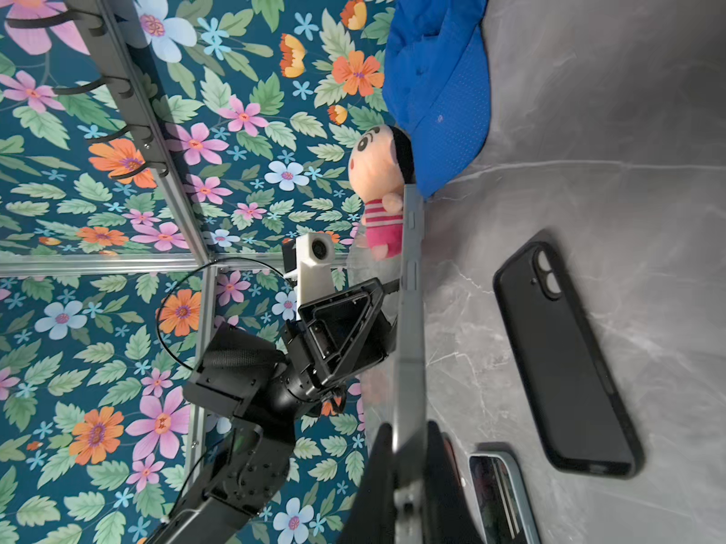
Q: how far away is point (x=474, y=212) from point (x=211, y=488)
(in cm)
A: 36cm
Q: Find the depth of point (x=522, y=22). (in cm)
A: 23cm
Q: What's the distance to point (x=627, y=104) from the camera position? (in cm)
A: 16cm
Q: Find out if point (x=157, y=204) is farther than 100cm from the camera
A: No
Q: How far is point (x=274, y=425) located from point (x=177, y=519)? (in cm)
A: 11cm
